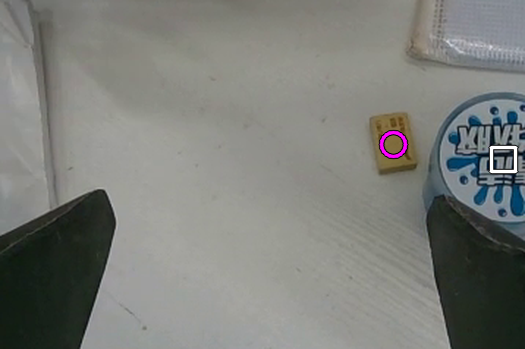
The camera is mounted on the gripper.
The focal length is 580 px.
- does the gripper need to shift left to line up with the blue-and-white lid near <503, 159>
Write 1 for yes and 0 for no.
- 0
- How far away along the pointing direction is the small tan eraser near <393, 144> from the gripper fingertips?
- Approx. 12.5 cm.
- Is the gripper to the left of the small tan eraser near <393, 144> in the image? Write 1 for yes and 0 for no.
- 1
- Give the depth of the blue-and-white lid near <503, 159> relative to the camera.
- Approx. 25.7 cm.
